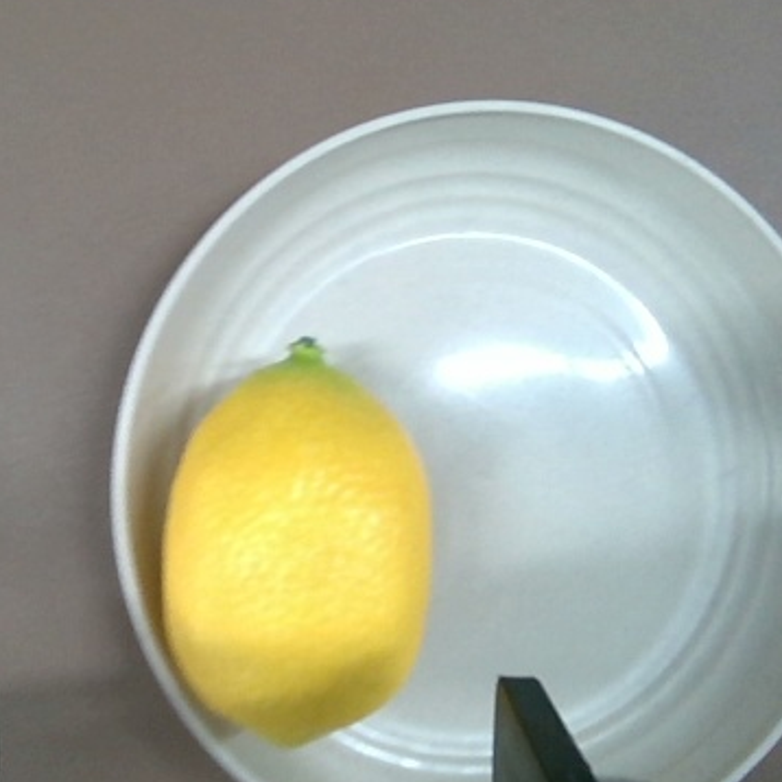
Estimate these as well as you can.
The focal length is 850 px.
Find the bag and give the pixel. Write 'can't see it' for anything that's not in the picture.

can't see it

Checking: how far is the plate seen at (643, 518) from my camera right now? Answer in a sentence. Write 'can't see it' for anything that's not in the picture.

The plate seen at (643, 518) has a depth from the camera of 0.237 meters.

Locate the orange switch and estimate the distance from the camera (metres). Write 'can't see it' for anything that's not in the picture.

can't see it

